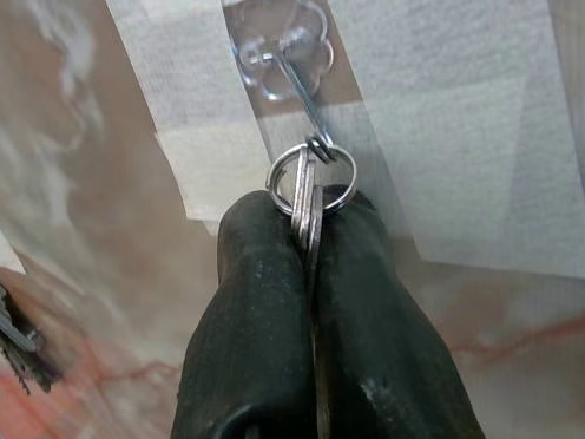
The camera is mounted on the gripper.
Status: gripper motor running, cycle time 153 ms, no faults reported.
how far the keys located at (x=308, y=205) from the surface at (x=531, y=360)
6.9 cm
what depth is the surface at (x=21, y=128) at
15.3 cm
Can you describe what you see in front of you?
Two black gripper fingers are holding flat metal keys on a round ring, which hangs from a metal hook on a clear, flower-shaped mount. Strips of pale tape are stuck around the hook on a glossy, brownish marbled surface. A dark object is partly visible at the left edge.
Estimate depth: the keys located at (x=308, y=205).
9.7 cm
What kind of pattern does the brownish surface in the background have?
A marbled, veined pattern
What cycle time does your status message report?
153 ms
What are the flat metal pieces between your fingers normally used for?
Opening locks
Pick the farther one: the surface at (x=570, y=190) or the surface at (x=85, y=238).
the surface at (x=85, y=238)
